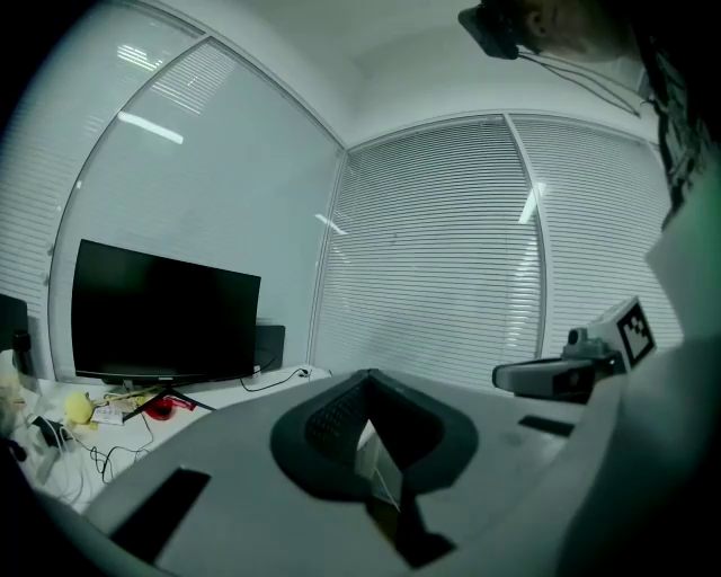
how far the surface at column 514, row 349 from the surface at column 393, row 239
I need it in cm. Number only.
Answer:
80.2
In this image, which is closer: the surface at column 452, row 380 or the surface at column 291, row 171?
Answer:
surface at column 452, row 380
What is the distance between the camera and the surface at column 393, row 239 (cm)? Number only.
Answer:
92.5
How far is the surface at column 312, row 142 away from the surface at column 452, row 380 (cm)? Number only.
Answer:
164.3
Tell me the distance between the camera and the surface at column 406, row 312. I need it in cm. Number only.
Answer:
81.9
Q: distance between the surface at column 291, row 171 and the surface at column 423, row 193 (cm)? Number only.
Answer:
79.5
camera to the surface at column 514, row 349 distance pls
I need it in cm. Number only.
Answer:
55.7
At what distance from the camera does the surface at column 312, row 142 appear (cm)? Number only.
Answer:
95.1
